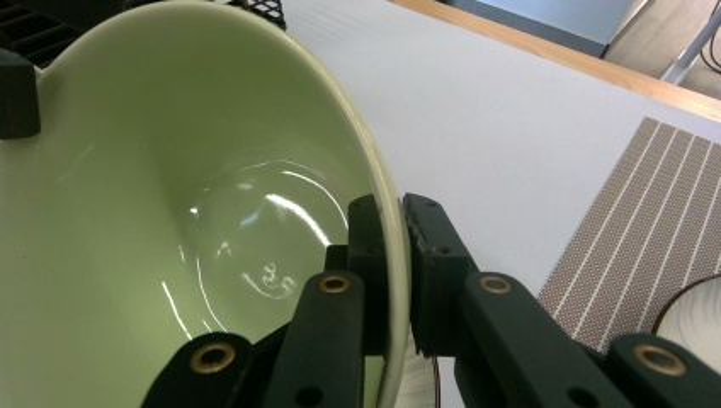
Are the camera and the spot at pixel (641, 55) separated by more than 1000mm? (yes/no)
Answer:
yes
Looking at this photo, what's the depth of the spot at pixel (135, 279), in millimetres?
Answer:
approx. 117mm
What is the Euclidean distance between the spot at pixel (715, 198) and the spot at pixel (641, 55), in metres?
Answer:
approx. 1.754m
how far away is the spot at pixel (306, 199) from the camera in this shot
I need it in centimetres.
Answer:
approx. 13.1cm
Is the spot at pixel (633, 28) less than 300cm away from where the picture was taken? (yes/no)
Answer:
yes
